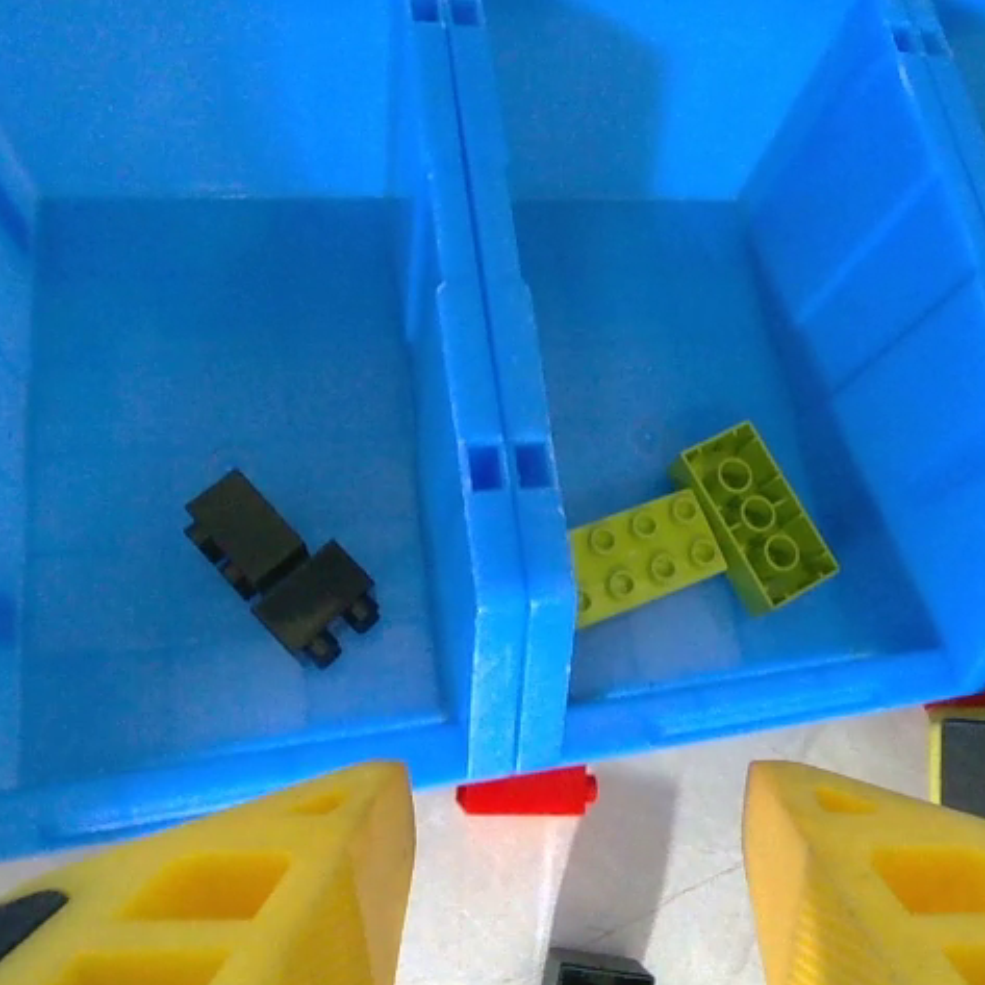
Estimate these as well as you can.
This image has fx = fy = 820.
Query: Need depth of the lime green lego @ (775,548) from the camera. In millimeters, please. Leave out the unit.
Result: 297
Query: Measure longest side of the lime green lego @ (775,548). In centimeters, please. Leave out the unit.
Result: 6.5
